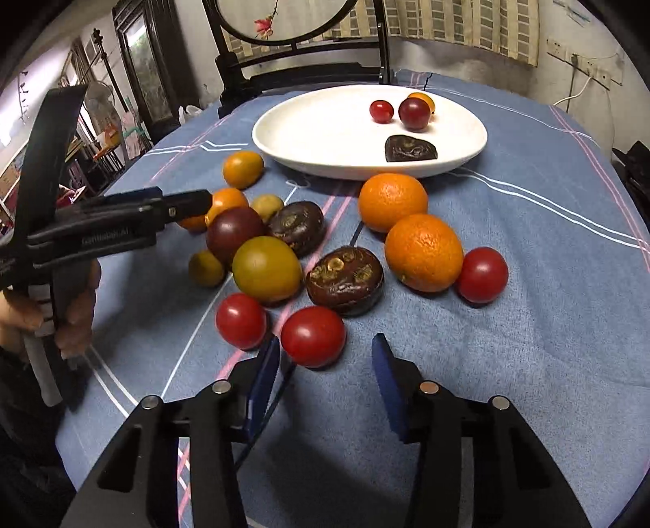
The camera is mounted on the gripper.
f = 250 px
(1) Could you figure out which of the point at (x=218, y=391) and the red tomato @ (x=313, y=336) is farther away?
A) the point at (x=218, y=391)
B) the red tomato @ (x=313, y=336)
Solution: B
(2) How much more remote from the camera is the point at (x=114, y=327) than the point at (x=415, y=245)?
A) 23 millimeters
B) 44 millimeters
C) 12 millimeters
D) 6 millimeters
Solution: B
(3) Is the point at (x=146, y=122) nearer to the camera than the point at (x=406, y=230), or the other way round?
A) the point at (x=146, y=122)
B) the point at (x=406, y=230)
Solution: B
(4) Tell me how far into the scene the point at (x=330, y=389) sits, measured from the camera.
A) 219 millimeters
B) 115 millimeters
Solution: B
